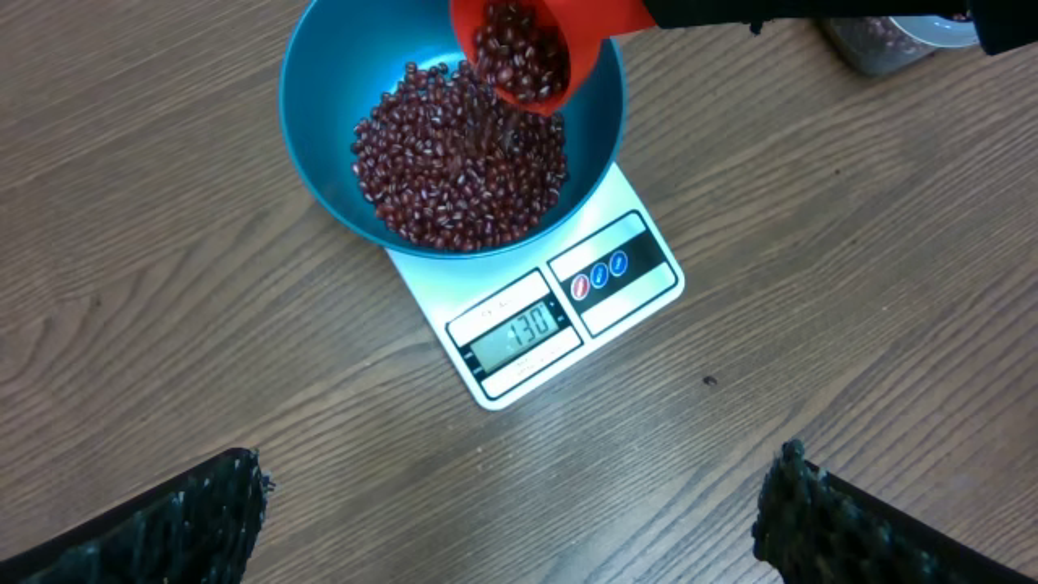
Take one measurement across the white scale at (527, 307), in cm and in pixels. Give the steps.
True span ≈ 15.0 cm
Edges: (438, 335), (646, 212)
Apparent span = √((646 - 438)² + (335 - 212)²) = 242 px
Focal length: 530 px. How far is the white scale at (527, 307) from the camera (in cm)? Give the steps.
Depth = focal length · true span / apparent span = 530 · 15.0 / 242 = 32.9 cm
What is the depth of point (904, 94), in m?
0.381
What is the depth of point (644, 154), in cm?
36.3
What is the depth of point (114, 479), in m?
0.313
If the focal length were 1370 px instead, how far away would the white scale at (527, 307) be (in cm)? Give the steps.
Depth = focal length · true span / apparent span = 1370 · 15.0 / 242 = 84.9 cm
